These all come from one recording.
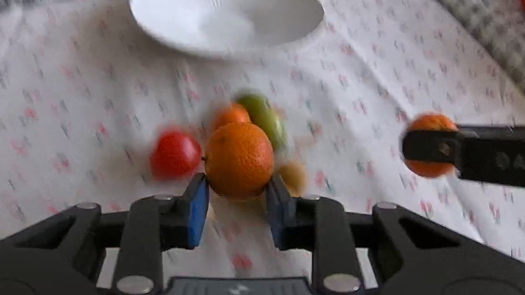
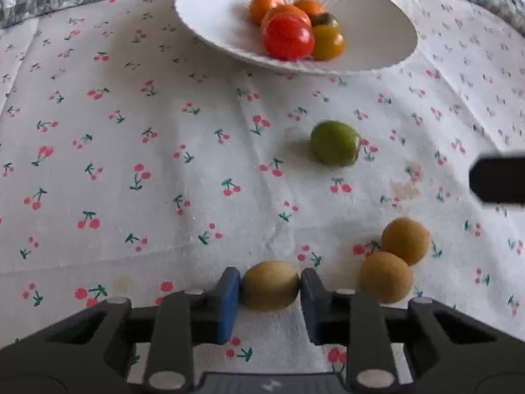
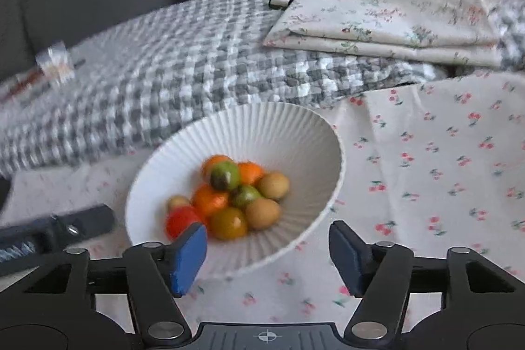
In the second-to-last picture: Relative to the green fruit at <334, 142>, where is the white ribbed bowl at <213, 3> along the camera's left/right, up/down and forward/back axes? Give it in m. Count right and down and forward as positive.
[-0.090, -0.139, 0.070]
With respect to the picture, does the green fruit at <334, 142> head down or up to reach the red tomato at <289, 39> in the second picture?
up
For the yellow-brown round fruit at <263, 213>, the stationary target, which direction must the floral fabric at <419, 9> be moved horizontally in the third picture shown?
left
